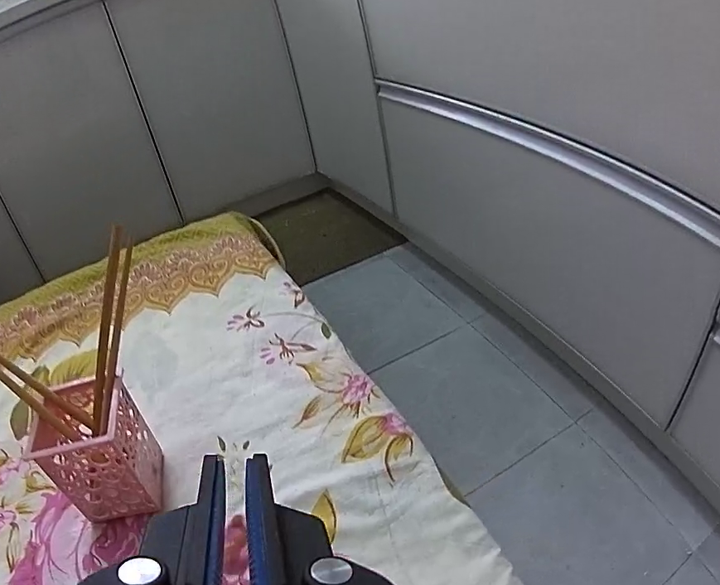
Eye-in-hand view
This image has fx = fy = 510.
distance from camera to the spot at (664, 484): 649mm.
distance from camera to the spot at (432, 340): 960mm.
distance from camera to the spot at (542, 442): 750mm.
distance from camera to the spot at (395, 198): 1123mm.
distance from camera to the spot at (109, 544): 339mm.
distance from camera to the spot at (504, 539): 627mm.
